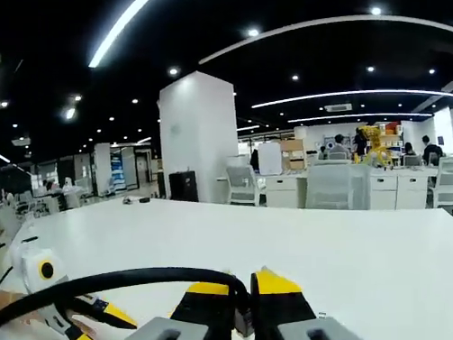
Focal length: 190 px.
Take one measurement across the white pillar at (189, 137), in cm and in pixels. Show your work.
True size ~ 142.5 cm
Endpoints: (160, 138), (237, 136)
Size in the image = sqrt((237 - 160)**2 + (138 - 136)**2) = 77 px
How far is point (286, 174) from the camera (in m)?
2.298
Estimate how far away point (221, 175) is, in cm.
315.4
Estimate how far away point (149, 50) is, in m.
2.279
